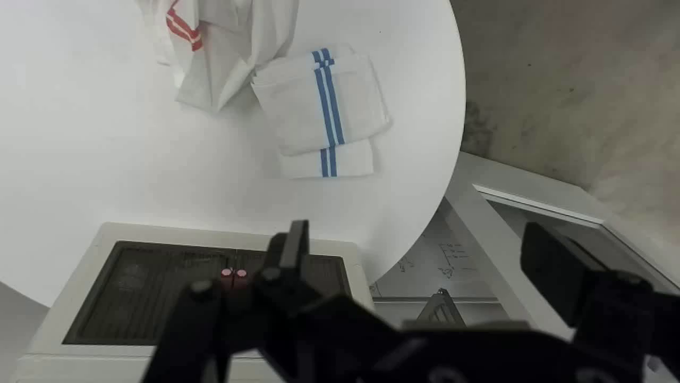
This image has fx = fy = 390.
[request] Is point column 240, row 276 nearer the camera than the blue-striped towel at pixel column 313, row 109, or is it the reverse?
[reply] The blue-striped towel at pixel column 313, row 109.
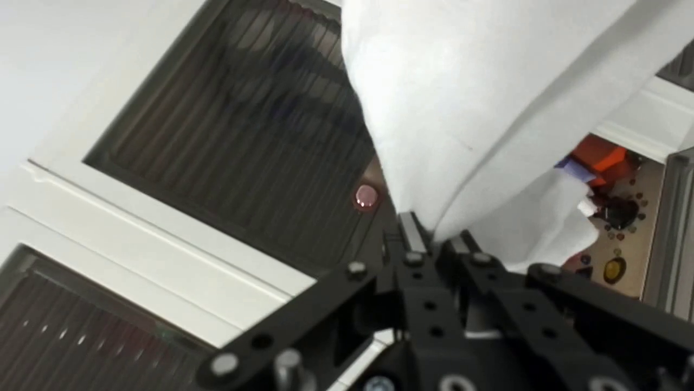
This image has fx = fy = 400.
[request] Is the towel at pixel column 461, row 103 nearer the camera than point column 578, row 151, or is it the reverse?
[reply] The towel at pixel column 461, row 103.
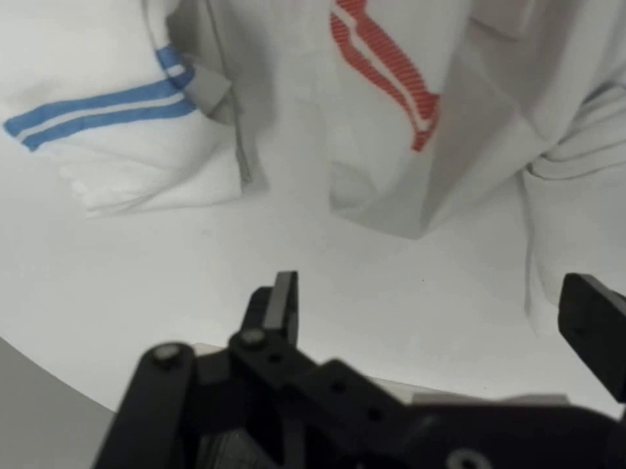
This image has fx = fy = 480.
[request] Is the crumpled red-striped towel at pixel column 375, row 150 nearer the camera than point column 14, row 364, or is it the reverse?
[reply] The crumpled red-striped towel at pixel column 375, row 150.
